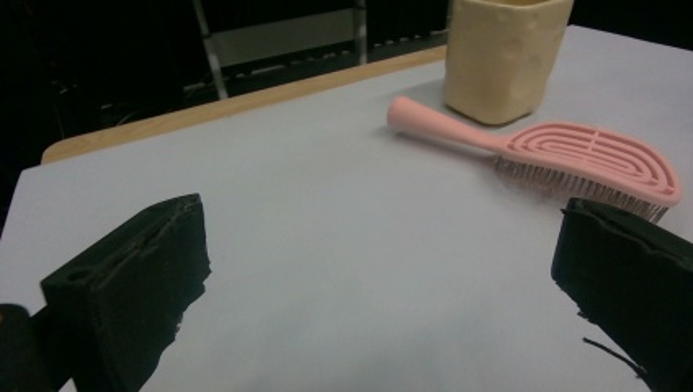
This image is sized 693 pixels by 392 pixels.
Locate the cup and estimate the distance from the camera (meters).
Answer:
(502, 53), 0.304 meters

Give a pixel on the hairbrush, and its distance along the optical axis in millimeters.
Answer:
(564, 151), 261 millimeters

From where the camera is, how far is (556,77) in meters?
0.44

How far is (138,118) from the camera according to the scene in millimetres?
1750

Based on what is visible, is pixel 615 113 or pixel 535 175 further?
pixel 615 113

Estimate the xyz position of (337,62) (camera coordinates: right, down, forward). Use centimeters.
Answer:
(-5.5, -81.4, 215.6)

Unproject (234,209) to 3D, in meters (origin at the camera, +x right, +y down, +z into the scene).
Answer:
(-0.087, 0.010, 0.276)

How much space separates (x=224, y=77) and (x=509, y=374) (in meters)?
2.21

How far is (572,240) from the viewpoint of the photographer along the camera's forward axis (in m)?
0.08

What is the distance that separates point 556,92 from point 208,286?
1.377 ft

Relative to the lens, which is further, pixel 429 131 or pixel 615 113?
pixel 615 113

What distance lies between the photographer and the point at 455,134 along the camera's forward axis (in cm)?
30.7

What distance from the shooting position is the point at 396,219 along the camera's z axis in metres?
0.26

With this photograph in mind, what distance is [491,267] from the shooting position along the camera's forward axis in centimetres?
22.4

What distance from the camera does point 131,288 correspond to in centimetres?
6.2

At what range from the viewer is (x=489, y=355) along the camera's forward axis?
0.18m

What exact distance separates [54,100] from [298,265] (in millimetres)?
1376

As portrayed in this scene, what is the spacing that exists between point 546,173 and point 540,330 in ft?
0.41

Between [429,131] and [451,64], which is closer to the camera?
[429,131]
